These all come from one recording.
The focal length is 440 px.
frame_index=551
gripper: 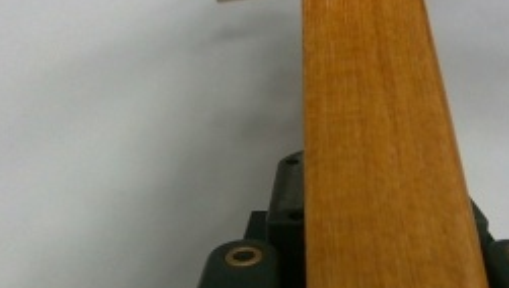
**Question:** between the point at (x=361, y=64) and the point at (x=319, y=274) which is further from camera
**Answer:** The point at (x=361, y=64)

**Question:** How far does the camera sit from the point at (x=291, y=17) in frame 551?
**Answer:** 9.6 inches

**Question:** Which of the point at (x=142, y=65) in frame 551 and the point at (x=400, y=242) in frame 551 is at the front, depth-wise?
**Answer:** The point at (x=400, y=242) in frame 551

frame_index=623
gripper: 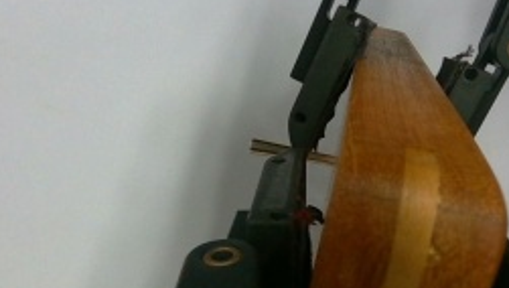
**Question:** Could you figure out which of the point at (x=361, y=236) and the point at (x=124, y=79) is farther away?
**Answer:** The point at (x=124, y=79)

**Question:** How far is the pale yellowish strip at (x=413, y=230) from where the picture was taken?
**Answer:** 2.3 inches

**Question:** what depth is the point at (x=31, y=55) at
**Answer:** 12.8 inches

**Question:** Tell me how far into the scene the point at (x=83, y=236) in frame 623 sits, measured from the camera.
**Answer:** 10.5 inches

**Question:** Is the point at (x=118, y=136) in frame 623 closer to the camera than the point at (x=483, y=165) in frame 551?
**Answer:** No

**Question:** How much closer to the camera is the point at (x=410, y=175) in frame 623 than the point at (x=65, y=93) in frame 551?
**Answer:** 5.9 inches

